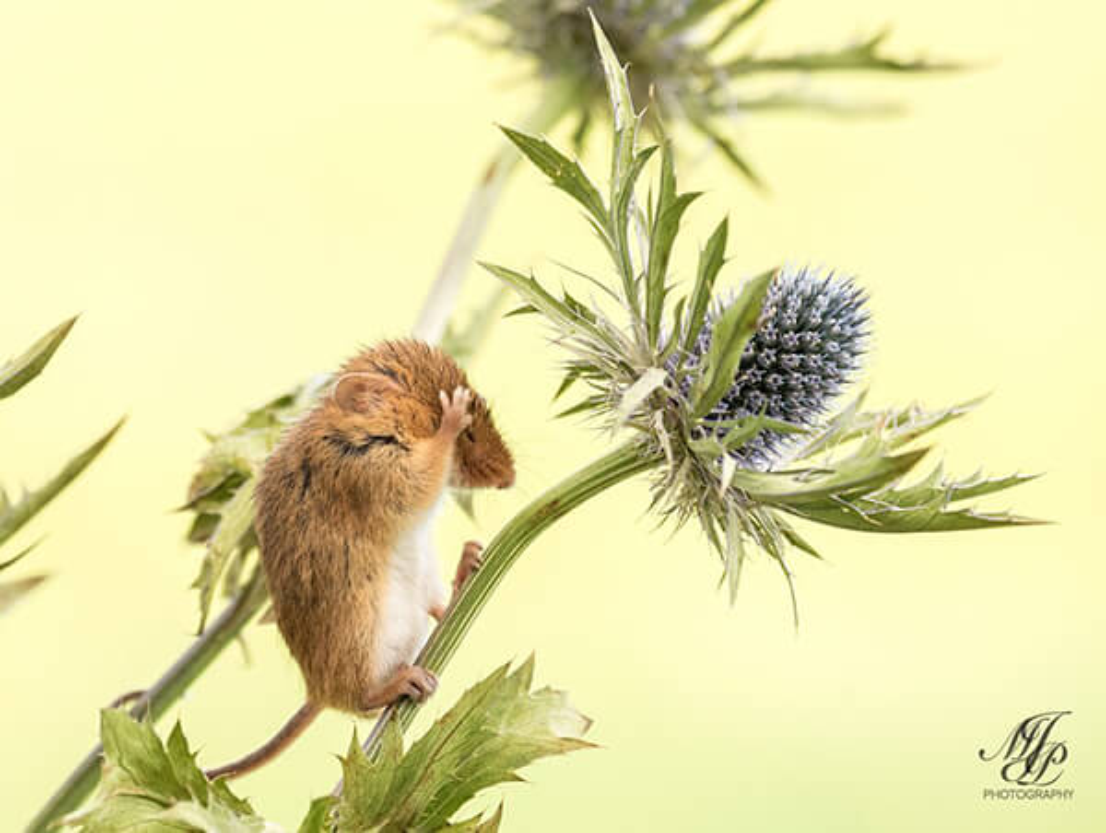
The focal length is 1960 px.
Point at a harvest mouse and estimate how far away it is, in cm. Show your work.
Pixel: (367, 527)
Opposite edges: (268, 760), (423, 343)
Size in the image = √((423 - 268)² + (760 - 343)²) = 445 px
Physical size ≈ 5.3 cm
Depth = focal length × physical size / size in the image = 1960 × 5.3 / 445 = 23.3 cm
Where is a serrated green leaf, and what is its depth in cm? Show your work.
Pixel: (918, 507)
Opposite edges: (788, 509), (1042, 522)
Size in the image = √((1042 - 788)² + (522 - 509)²) = 254 px
Physical size ≈ 2.9 cm
Depth = focal length × physical size / size in the image = 1960 × 2.9 / 254 = 22.4 cm
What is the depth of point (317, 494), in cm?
23.1
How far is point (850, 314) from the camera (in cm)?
25.3
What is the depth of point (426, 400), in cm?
24.3
